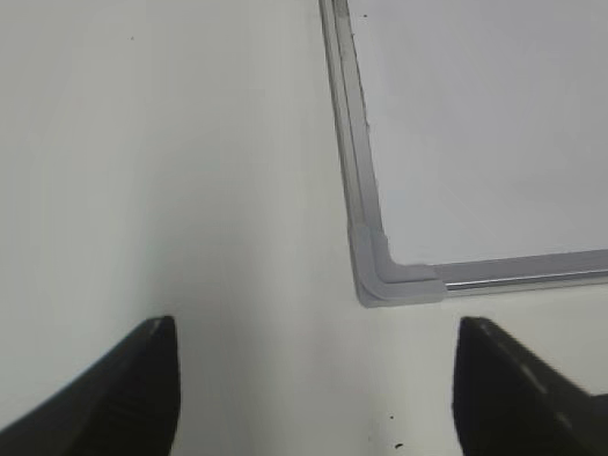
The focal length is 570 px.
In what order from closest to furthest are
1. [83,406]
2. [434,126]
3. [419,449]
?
[83,406], [419,449], [434,126]

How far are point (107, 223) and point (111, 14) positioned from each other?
170mm

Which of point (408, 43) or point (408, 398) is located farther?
point (408, 43)

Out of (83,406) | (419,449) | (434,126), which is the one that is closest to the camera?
(83,406)

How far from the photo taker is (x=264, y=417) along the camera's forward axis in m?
0.319

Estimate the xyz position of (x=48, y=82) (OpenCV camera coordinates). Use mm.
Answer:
(-182, -104, 403)

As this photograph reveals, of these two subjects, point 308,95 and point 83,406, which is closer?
point 83,406

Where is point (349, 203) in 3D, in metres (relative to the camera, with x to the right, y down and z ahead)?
(0.029, -0.016, 0.359)

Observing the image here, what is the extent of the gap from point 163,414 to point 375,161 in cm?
27.9

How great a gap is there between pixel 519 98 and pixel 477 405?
32.2 cm

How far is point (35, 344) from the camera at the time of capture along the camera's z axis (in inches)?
13.27

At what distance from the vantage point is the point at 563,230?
13.69 inches

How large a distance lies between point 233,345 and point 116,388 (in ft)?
0.819

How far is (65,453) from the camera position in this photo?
0.071 metres

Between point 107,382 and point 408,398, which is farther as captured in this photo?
point 408,398

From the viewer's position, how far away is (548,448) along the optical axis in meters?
0.078

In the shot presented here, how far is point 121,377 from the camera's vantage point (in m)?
0.090

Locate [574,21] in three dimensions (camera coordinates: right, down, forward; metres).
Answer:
(0.190, -0.145, 0.401)

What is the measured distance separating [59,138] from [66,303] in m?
0.117

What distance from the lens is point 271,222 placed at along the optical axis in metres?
0.359

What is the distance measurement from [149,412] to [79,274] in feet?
0.895

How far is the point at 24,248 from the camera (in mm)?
358

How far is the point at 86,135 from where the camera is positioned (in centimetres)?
38.6
